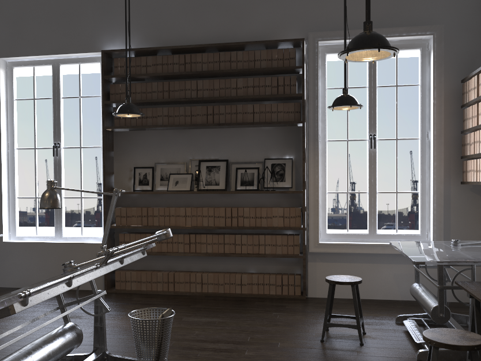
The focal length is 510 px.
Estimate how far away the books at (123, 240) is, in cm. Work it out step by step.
Edges: (120, 233), (120, 246)
Actual size ≈ 16.2 cm
Size in the image = 246 − 233 = 13 px
Distance from the camera = focal length × actual size / size in the image = 510 × 16.2 / 13 = 635.5 cm
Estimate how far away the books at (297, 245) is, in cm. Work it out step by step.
Edges: (297, 234), (296, 254)
Actual size ≈ 24.5 cm
Size in the image = √((297 − 296)² + (254 − 234)²) = 20 px
Distance from the camera = focal length × actual size / size in the image = 510 × 24.5 / 20 = 624.8 cm
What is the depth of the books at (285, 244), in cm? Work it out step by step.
Edges: (284, 234), (285, 254)
Actual size ≈ 23.7 cm
Size in the image = √((285 − 284)² + (254 − 234)²) = 20 px
Distance from the camera = focal length × actual size / size in the image = 510 × 23.7 / 20 = 604.4 cm
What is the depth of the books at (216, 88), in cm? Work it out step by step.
Edges: (216, 79), (216, 97)
Actual size ≈ 22.0 cm
Size in the image = 97 − 79 = 18 px
Distance from the camera = focal length × actual size / size in the image = 510 × 22.0 / 18 = 623.3 cm
